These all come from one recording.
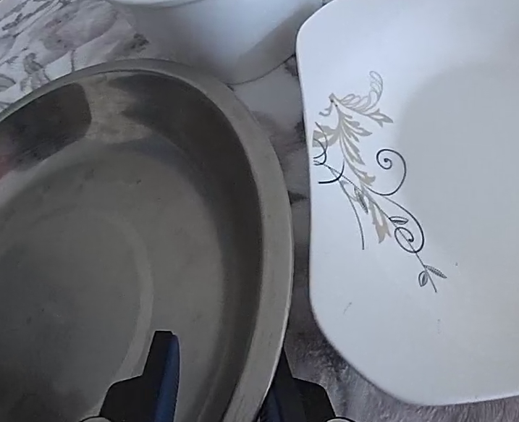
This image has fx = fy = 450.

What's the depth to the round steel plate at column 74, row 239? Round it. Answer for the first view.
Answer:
19 centimetres
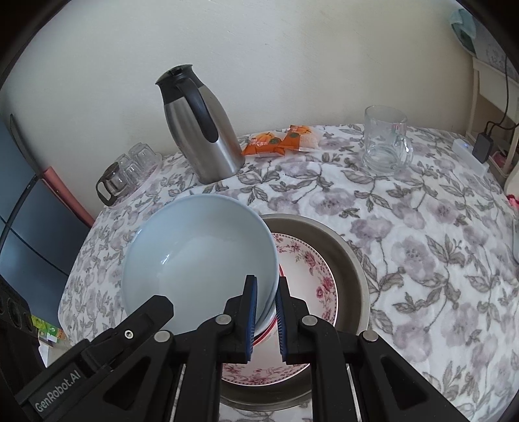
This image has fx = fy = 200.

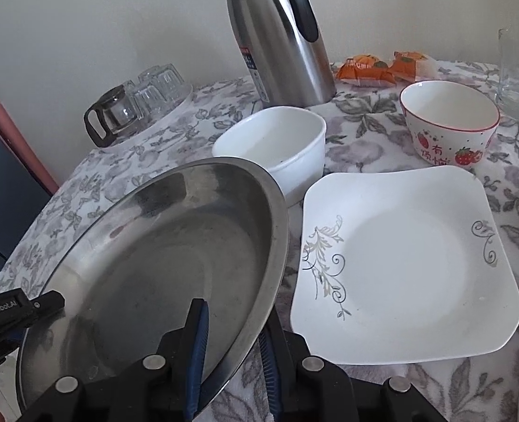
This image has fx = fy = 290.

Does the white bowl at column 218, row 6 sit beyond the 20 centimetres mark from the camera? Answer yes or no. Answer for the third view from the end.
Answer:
No
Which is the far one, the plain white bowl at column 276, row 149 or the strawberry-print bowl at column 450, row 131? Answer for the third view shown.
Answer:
The plain white bowl
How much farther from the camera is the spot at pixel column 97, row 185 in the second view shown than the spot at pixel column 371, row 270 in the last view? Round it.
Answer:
28 centimetres
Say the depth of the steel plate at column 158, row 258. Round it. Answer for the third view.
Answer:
21 centimetres
